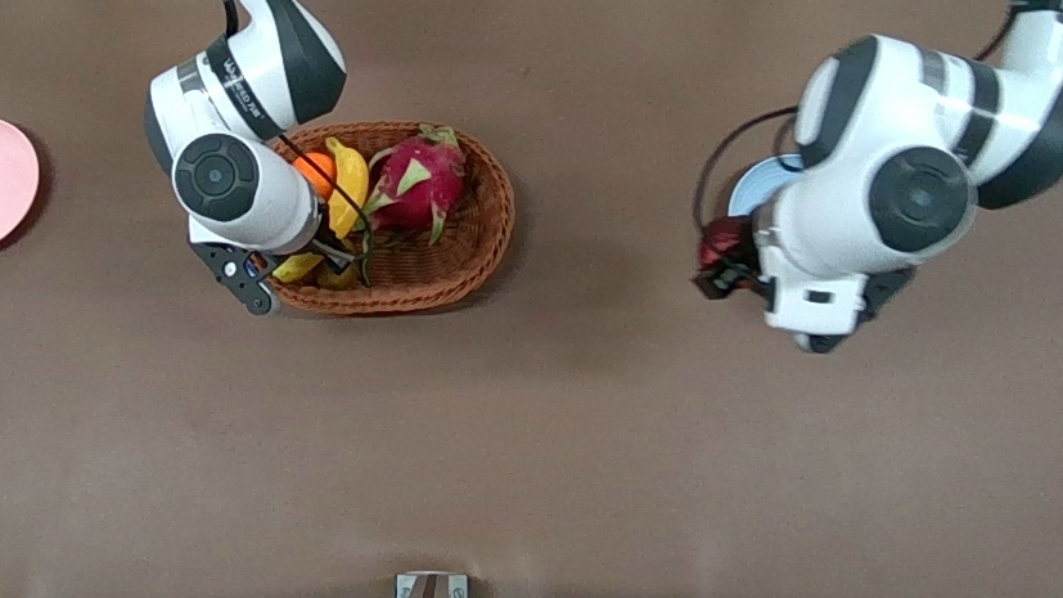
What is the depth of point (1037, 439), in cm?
101.0
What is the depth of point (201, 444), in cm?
102.7
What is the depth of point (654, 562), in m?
0.973
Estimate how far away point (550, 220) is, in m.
1.123
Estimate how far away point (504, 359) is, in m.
1.064
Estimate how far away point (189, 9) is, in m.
1.239
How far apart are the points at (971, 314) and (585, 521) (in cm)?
55.3
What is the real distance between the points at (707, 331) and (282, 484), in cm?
55.5
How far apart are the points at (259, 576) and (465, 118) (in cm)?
62.7
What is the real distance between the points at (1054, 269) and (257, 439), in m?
1.028
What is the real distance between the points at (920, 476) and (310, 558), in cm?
72.3
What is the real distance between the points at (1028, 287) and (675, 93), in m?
0.502
